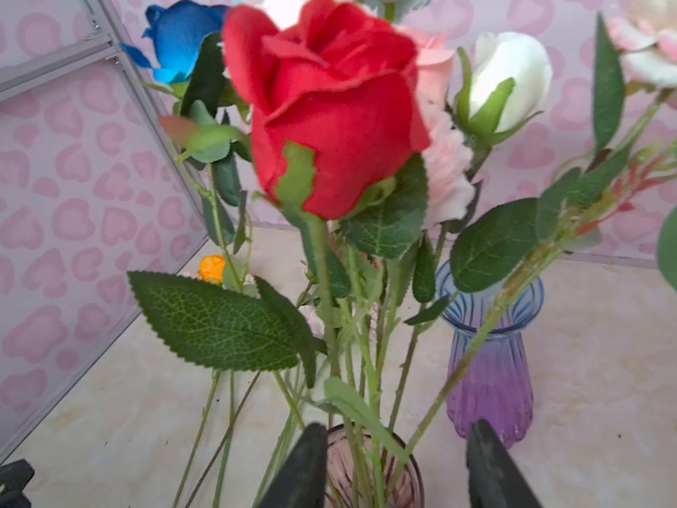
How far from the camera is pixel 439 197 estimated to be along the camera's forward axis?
6.09 inches

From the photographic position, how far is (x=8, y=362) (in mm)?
716

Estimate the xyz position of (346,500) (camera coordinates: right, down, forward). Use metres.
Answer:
(0.009, 0.171, 0.303)

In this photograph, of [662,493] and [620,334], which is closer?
[662,493]

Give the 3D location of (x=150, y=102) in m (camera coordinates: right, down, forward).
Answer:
(-0.370, -0.289, 0.814)

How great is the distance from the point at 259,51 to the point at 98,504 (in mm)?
631

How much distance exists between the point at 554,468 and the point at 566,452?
23 mm

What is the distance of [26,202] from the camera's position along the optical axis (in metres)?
0.699

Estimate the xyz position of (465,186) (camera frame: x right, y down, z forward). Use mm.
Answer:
(57, -28, 162)

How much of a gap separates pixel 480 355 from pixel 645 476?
9.27 inches

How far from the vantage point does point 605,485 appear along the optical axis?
0.392m

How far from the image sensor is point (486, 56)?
0.666 ft

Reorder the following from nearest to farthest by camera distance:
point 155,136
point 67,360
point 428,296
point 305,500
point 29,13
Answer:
point 305,500
point 428,296
point 29,13
point 67,360
point 155,136

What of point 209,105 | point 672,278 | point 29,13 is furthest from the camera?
point 29,13

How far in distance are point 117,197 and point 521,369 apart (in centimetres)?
78.7

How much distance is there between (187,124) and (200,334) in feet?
0.386

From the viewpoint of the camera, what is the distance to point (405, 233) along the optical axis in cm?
14.3

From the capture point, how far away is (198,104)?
214 mm

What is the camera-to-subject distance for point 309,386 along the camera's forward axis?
7.70 inches

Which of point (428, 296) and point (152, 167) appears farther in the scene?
point (152, 167)

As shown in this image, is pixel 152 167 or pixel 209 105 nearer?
pixel 209 105

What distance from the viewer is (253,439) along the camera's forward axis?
55.4 centimetres

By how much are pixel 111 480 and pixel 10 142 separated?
19.62 inches
